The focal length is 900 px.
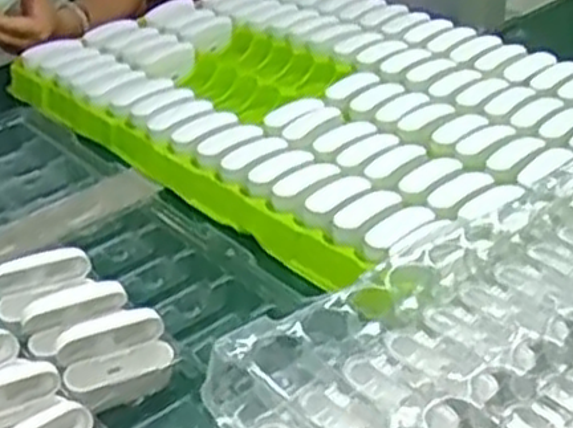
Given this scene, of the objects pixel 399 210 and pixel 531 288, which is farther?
pixel 399 210

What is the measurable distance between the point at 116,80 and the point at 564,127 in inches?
16.21

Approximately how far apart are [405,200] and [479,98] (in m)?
0.197

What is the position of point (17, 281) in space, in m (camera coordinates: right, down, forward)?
(-0.176, 0.044, 0.591)

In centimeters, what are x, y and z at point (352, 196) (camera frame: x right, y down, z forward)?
(5.0, -1.3, 68.4)

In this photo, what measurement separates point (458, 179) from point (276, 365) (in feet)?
1.101

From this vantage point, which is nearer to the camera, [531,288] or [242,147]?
[531,288]

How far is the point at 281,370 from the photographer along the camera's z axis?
1.341 ft

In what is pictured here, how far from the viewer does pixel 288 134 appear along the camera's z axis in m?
0.768

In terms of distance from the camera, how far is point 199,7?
101.3 cm

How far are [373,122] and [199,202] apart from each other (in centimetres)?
17.1

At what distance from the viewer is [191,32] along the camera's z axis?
98.9 cm

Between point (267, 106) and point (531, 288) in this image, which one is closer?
point (531, 288)

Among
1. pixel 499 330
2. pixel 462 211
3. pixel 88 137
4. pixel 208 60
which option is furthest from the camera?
pixel 208 60

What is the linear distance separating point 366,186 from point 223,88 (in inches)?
9.69

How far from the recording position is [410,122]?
779mm

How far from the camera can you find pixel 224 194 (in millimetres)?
713

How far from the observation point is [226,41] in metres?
0.974

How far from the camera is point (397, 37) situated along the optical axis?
3.040ft

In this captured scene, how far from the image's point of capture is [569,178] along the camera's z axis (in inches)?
21.78

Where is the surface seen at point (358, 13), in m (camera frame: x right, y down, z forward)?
(0.079, -0.218, 0.979)

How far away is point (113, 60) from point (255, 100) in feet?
0.499

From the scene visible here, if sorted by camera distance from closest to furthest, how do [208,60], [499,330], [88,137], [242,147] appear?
[499,330] < [242,147] < [88,137] < [208,60]
